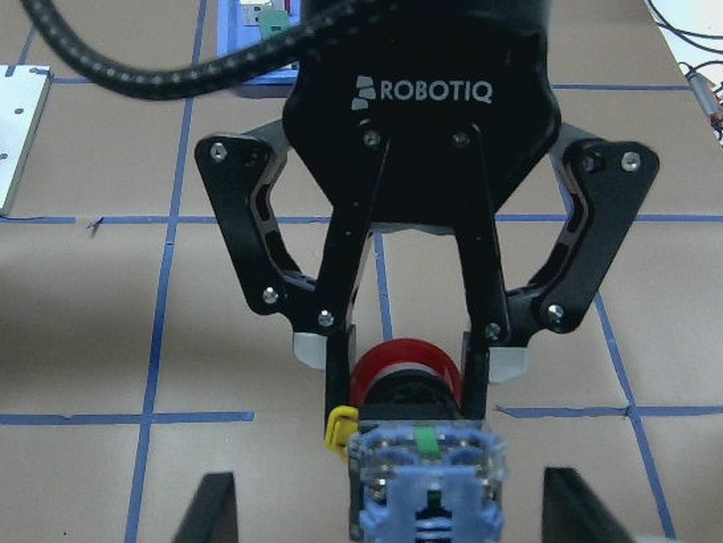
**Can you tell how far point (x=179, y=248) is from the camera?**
Its depth is about 689 millimetres.

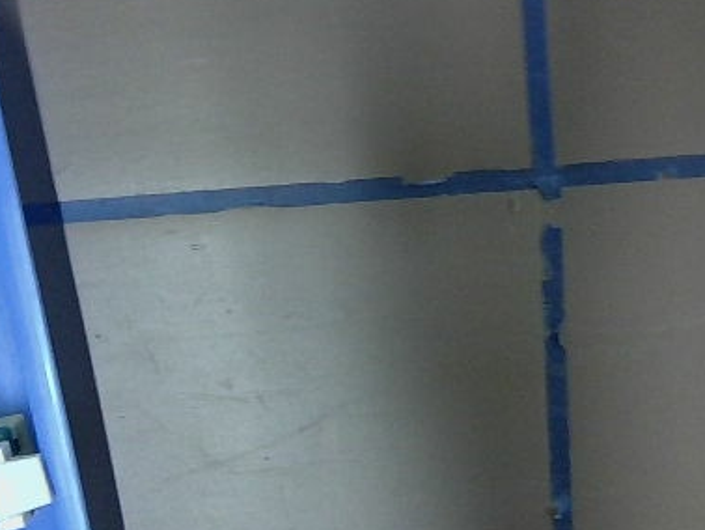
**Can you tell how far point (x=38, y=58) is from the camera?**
Its depth is about 370 millimetres.

